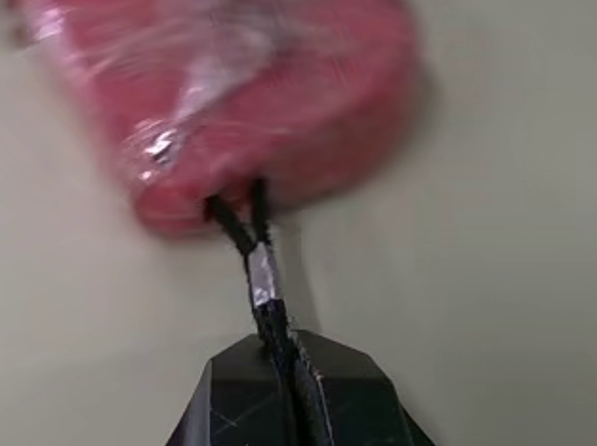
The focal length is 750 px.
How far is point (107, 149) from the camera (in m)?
0.11
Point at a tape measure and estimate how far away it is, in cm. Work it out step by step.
Position in the image: (227, 73)
Edges: (76, 115), (413, 16)
Size in the image = sqrt((413 - 76)^2 + (115 - 16)^2) = 351 px
Actual size: about 5.7 cm
Distance = focal length * actual size / size in the image = 750 * 5.7 / 351 = 12.2 cm
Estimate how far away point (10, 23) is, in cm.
14.0
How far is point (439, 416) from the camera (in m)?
0.09
